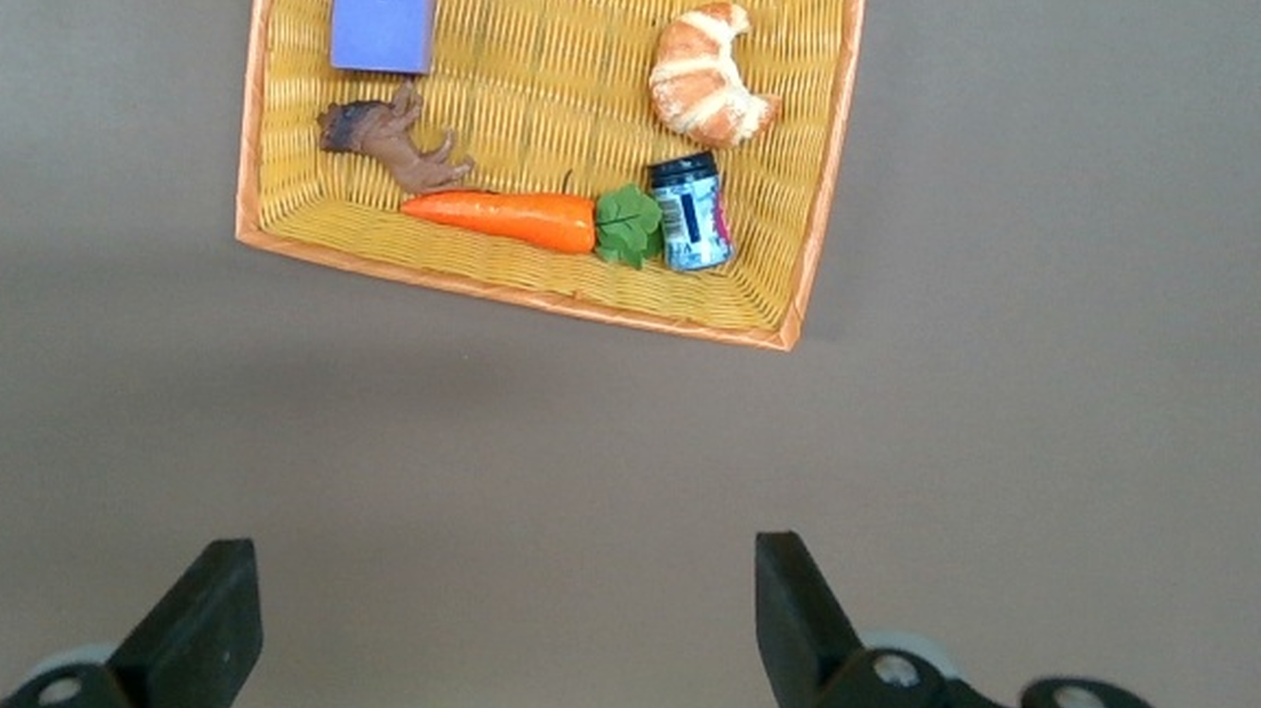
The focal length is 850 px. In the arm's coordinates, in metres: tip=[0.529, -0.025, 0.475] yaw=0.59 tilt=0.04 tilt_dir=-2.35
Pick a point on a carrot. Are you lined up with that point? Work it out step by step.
Carrot: at (545, 219)
Going straight down, the gripper lands at: (572, 246)
Error right in the picture: about -0.020 m
Error up in the picture: about 0.019 m
Picture right, in the arm's axes = (cos(yaw), sin(yaw)) = (cos(0.59), sin(0.59)) = (0.831, 0.556)
Picture up, in the arm's axes = (-sin(yaw), cos(yaw)) = (-0.556, 0.831)
Move = error right * picture right + error up * picture up = -0.020 * (0.831, 0.556) + 0.019 * (-0.556, 0.831) = (-0.027, 0.005) m
Goal = tip + move = (0.529, -0.025) + (-0.027, 0.005) = (0.502, -0.020) m
Length of the move = sqrt((-0.027)^2 + 0.005^2) = 0.027 m
Lined up (within 0.02 m)? 0.027 >= 0.02, so no
